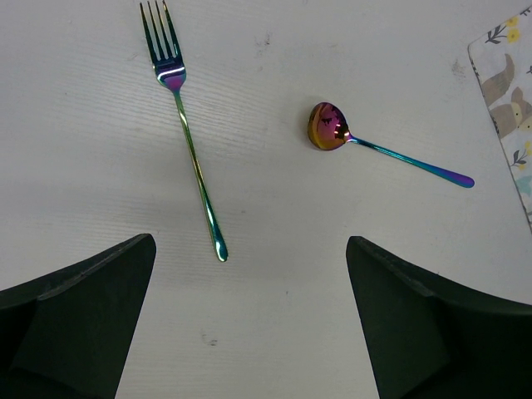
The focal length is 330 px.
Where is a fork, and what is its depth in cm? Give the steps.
Position in the image: (169, 66)
Endpoints: (158, 25), (222, 261)
Span in the image = √((222 - 158)² + (261 - 25)²) = 245 px
Physical span ≈ 20.0 cm
Depth = focal length · physical span / span in the image = 330 · 20.0 / 245 = 26.9 cm
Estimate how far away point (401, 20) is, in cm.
29.1
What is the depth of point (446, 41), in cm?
30.6
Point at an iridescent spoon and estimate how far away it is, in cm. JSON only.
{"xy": [329, 133], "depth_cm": 27.1}
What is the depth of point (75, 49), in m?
0.239
